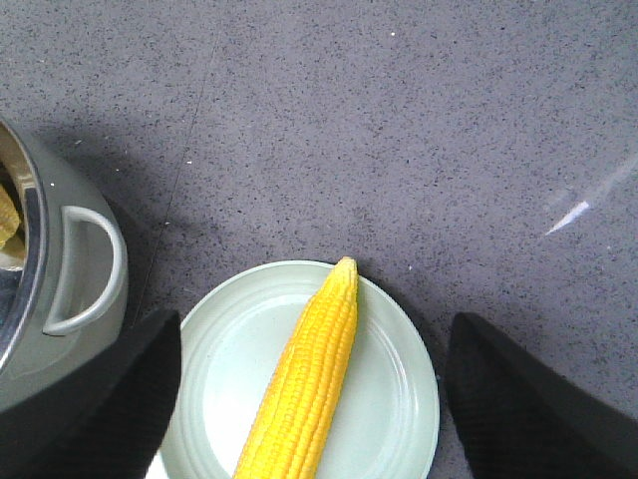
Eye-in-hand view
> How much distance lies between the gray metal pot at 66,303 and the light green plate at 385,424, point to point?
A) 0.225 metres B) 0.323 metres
A
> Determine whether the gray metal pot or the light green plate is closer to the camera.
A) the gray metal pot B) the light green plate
A
